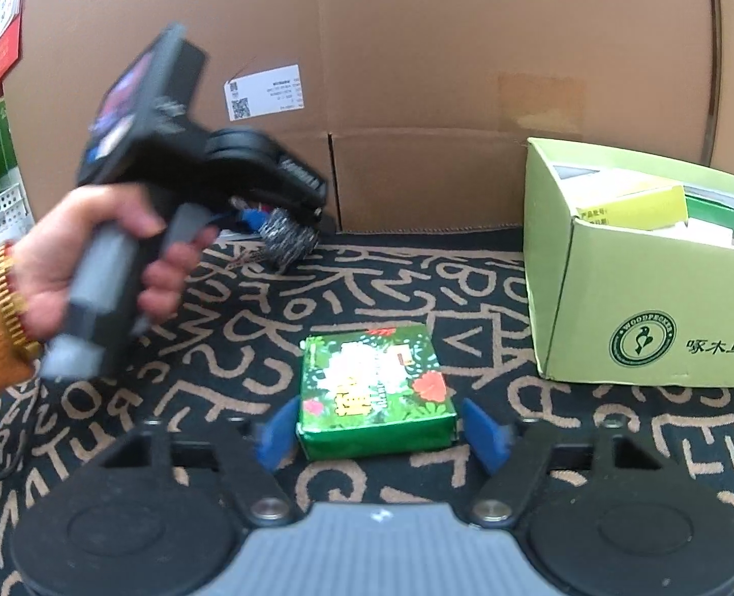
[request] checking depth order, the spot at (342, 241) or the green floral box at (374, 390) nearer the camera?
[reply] green floral box at (374, 390)
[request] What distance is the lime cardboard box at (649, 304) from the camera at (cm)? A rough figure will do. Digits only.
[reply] 13
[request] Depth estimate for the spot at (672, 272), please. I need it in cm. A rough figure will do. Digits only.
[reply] 12
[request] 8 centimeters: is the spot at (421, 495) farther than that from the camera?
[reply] Yes.
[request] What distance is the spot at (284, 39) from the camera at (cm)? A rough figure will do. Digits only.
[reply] 25
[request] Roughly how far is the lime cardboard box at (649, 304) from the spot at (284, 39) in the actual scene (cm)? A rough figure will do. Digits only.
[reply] 30
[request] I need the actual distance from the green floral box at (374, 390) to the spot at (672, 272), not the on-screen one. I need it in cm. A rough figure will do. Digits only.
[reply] 13
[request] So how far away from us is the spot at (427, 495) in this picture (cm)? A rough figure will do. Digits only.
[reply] 14
